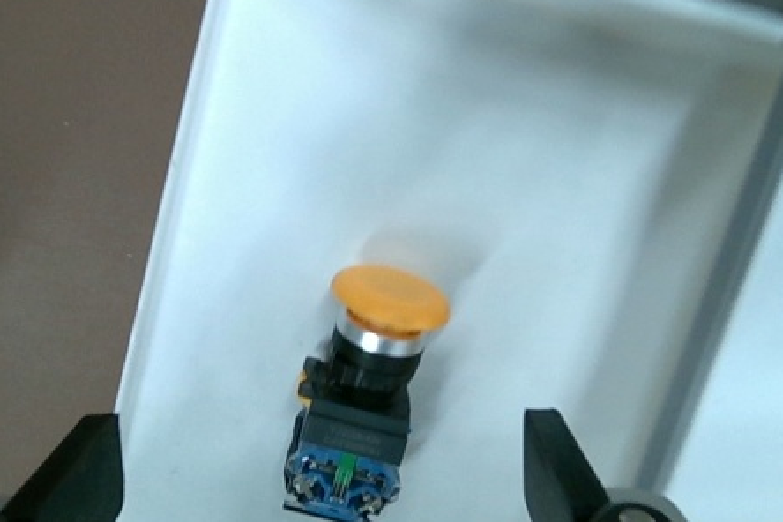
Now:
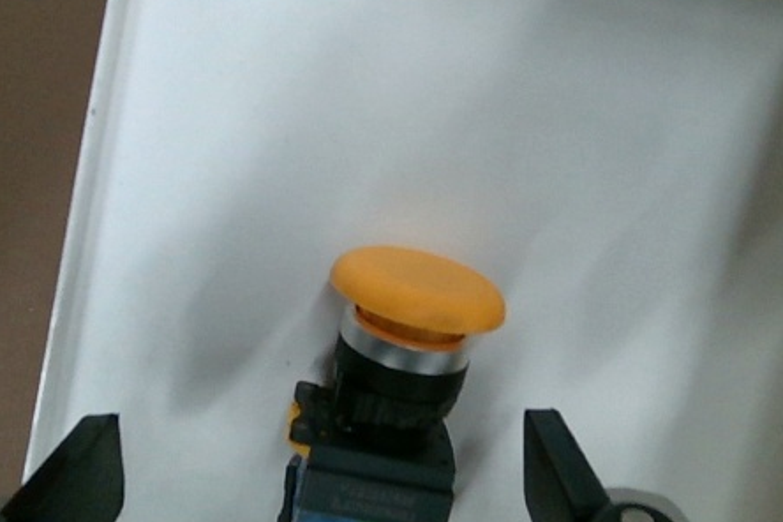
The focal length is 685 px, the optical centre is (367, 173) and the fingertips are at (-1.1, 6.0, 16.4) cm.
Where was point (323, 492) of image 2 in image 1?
[319, 431]
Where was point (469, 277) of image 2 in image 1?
[427, 290]
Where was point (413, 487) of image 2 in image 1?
[380, 432]
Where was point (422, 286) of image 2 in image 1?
[394, 296]
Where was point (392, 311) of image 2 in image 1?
[372, 312]
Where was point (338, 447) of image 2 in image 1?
[330, 401]
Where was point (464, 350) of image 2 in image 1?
[421, 339]
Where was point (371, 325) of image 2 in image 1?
[357, 321]
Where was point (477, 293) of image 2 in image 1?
[431, 302]
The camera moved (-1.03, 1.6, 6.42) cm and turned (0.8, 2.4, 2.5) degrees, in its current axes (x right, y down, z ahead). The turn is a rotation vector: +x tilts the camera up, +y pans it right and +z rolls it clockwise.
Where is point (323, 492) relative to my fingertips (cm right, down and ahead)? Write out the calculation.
Same point in image 1: (319, 431)
Lens distortion: small
Without the rotation = (319, 431) rotated by (-0.8, -2.4, -2.5) degrees = (301, 445)
Shift in y = 445 - 492 = -47 px
Pixels from centre = 445 - 173 = 272 px
Depth = (focal length × move down - pixels from centre × move ahead) / shift = (685 × 1.6 - 272 × 6.42) / (-47) = (1096 - 1746.24) / (-47) = -650.24 / (-47) = 13.8 cm
Right of the camera = (x - centre x) × depth / focal length = (323 - 367) × 13.8 / 685 = -0.9 cm
Down from the camera = (y - centre y) × depth / focal length = (492 - 173) × 13.8 / 685 = 6.4 cm
Offset = (right, down, depth) - fingertips = (-0.9, 6.4, 13.8) - (-1.1, 6.0, 16.4) = (0.2, 0.4, -2.6) cm
Would closing now pinch that exact spot? maybe
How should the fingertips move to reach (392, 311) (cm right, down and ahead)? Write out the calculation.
Same point in image 1: (372, 312)
Lens distortion: small
Without the rotation = (372, 312) rotated by (-0.8, -2.4, -2.5) degrees = (350, 322)
Shift in x = 350 - 392 = -42 px
Pixels from centre = 350 - 367 = -17 px
Depth = (focal length × move right - pixels from centre × move ahead) / shift = (685 × (-1.03) - (-17) × 6.42) / (-42) = (-705.55 - (-109.14)) / (-42) = -596.41 / (-42) = 14.2 cm
Right of the camera = (x - centre x) × depth / focal length = (392 - 367) × 14.2 / 685 = 0.5 cm
Down from the camera = (y - centre y) × depth / focal length = (311 - 173) × 14.2 / 685 = 2.9 cm
Offset = (right, down, depth) - fingertips = (0.5, 2.9, 14.2) - (-1.1, 6.0, 16.4) = (1.6, -3.1, -2.2) cm
Would closing now pinch that exact spot? no
